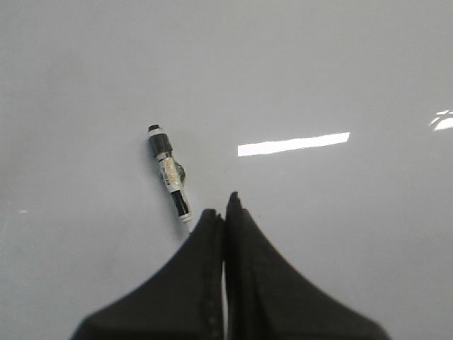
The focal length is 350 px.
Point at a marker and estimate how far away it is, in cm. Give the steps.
Pixel: (172, 171)
Opposite edges: (152, 125), (191, 217)
Size in pixels = √((191 − 152)² + (217 − 125)²) = 100 px
Physical size ≈ 11.5 cm
Distance from the camera = focal length × physical size / size in pixels = 350 × 11.5 / 100 = 40.2 cm
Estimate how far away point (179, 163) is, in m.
0.420
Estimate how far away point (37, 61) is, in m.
0.433
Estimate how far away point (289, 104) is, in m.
0.428
